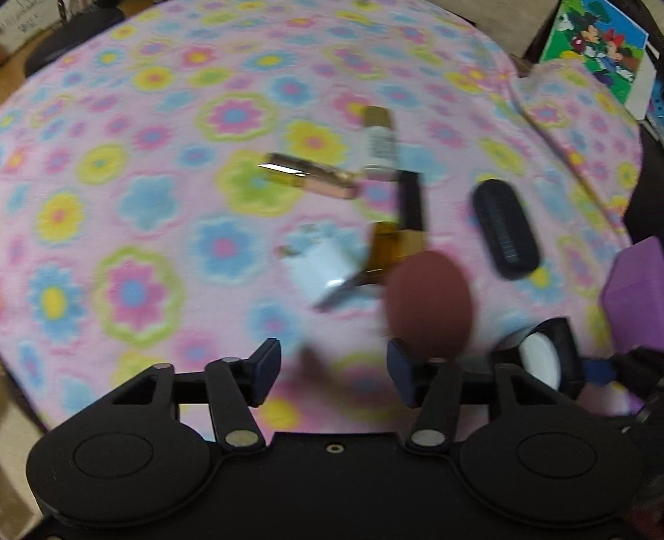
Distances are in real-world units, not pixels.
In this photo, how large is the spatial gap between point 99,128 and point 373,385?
35.0 cm

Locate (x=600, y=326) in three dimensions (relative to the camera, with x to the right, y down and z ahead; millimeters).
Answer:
(279, 58, 238)

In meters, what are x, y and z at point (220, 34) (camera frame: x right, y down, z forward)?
(-0.160, -0.336, 0.341)

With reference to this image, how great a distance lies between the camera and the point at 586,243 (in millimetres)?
279

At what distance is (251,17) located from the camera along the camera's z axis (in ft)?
1.227

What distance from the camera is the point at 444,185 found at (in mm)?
262

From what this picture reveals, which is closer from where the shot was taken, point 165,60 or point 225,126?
point 225,126

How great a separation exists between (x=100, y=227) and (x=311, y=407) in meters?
0.207

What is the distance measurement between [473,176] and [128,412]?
307 mm

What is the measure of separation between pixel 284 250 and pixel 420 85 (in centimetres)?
27.5

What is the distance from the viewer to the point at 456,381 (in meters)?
0.085

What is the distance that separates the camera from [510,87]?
1.383 ft

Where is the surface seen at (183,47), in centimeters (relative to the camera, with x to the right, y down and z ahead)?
(-20.7, -30.7, 32.2)

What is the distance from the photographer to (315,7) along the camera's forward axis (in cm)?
40.3

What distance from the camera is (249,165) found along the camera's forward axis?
0.243 metres

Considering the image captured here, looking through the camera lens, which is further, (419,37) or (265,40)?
(419,37)

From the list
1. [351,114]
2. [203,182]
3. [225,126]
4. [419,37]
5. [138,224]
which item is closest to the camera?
[138,224]

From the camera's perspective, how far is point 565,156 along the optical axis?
13.97 inches

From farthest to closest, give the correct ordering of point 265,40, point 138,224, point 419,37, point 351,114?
point 419,37, point 265,40, point 351,114, point 138,224

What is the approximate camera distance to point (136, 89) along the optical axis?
0.886 ft

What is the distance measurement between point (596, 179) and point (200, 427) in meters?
0.546

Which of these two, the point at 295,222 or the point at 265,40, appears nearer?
the point at 295,222

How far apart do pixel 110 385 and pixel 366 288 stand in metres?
0.194
